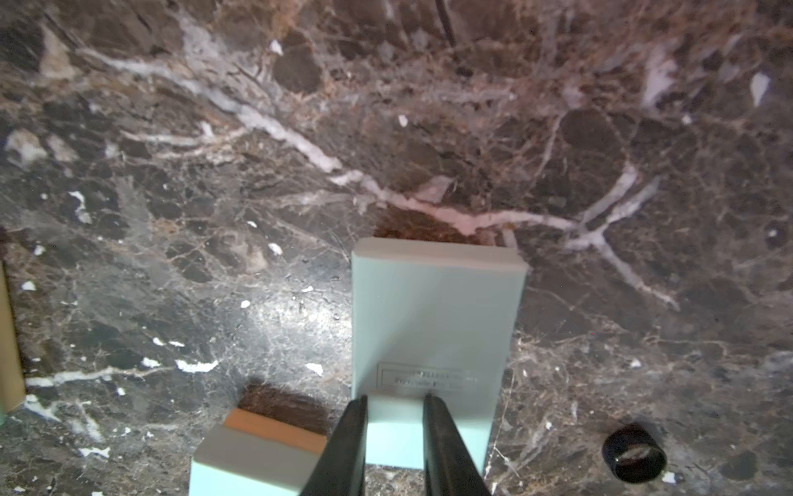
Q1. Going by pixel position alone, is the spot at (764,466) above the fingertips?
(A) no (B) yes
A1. A

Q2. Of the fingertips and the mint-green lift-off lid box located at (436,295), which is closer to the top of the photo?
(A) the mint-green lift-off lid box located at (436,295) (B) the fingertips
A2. A

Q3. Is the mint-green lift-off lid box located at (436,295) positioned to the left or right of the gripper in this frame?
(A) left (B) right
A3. B

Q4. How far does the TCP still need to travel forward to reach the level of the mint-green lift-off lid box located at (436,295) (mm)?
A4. 6 mm

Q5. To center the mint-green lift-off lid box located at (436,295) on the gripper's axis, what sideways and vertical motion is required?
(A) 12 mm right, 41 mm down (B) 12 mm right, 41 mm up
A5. B

